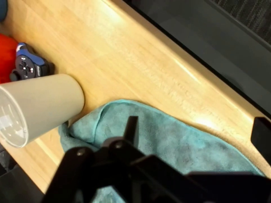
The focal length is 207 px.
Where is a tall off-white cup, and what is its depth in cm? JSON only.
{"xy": [39, 104], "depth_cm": 30.1}
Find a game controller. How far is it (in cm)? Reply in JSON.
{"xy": [30, 63], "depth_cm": 36.5}
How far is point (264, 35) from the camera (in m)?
1.120
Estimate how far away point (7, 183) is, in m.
1.896
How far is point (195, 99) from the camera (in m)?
0.277
